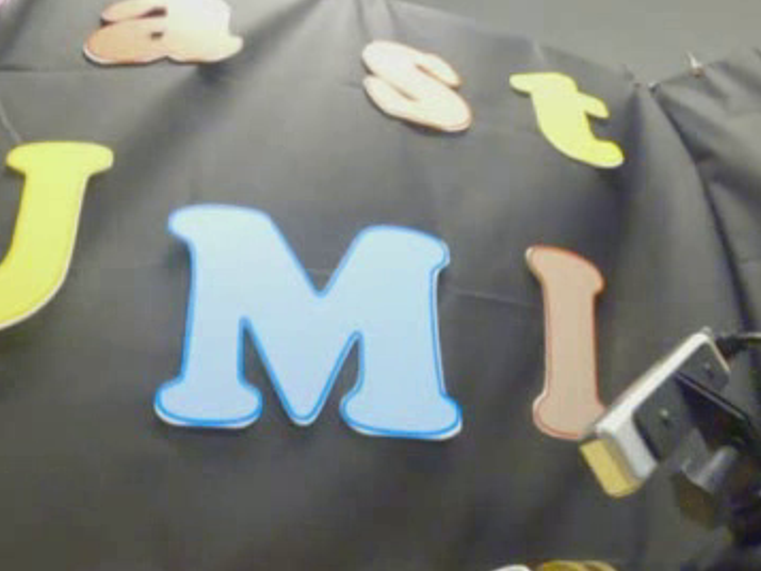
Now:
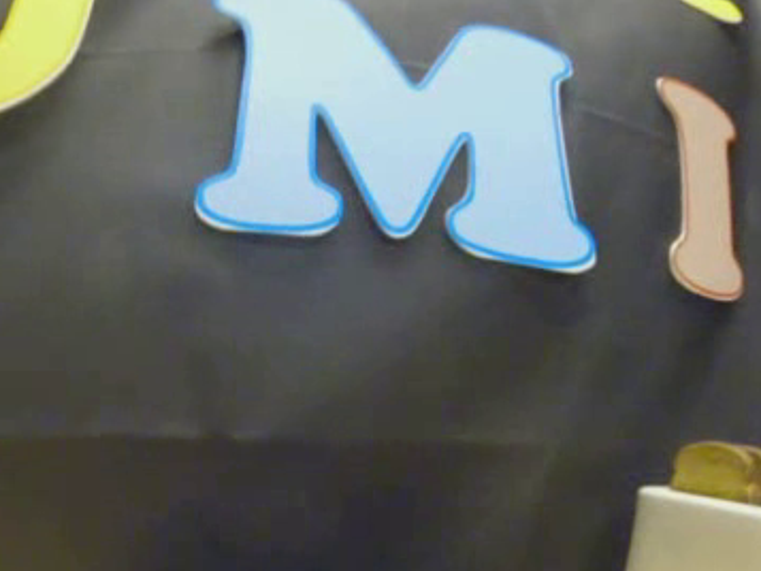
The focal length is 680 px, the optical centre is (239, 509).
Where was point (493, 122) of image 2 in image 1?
[380, 319]
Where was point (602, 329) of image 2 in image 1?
[469, 481]
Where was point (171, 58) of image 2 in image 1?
[138, 270]
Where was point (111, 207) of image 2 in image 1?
[95, 397]
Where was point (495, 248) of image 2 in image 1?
[379, 426]
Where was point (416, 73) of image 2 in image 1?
[321, 281]
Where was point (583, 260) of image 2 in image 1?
[450, 428]
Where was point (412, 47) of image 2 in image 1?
[319, 255]
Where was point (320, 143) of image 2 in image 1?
[246, 351]
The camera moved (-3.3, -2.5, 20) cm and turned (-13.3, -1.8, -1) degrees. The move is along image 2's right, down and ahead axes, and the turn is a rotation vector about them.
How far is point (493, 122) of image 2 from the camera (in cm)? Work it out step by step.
Same point in image 1: (380, 319)
Lens distortion: too large to triangulate
Depth: about 51.9 cm
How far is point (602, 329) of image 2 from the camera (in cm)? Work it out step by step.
Same point in image 1: (469, 481)
Lens distortion: too large to triangulate
Depth: about 56.7 cm
